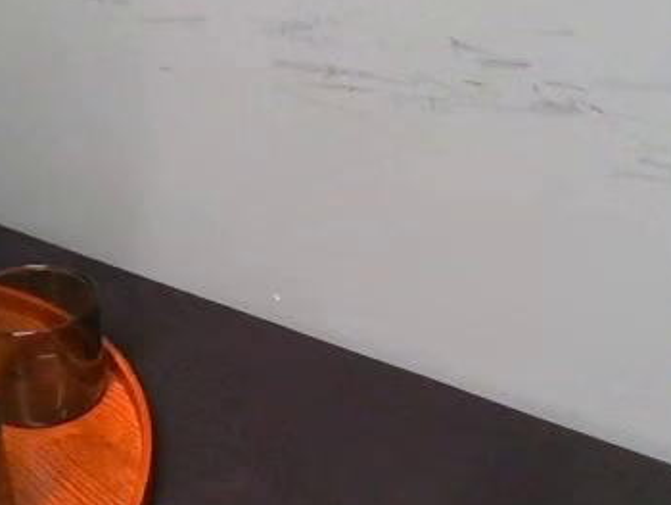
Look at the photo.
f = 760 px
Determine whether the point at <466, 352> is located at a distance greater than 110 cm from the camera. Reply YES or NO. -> NO.
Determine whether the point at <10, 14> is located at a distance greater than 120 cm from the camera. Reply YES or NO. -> NO.
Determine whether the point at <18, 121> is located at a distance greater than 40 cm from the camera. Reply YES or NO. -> YES.
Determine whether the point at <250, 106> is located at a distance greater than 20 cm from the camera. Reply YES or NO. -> YES.
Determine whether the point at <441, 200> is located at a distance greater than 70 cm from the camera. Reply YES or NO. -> NO.
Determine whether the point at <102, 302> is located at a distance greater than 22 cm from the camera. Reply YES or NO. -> YES.
